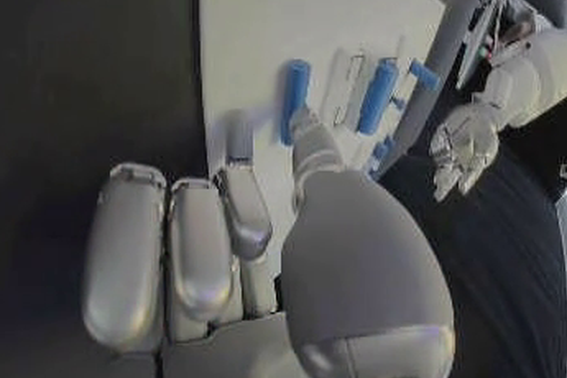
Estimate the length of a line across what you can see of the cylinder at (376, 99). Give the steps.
Real span ≈ 6.5 cm
Opposite edges: (364, 134), (391, 60)
Span in pixels = sqrt((391 - 364)^2 + (134 - 60)^2) = 79 px
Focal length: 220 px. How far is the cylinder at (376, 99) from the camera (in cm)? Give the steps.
Distance from the camera = focal length * real span / span in pixels = 220 * 6.5 / 79 = 18.1 cm
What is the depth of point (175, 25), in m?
0.081
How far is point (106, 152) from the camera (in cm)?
8.9
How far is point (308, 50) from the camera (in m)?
0.139
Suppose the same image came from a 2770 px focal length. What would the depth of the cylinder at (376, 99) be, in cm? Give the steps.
Distance from the camera = focal length * real span / span in pixels = 2770 * 6.5 / 79 = 227.9 cm
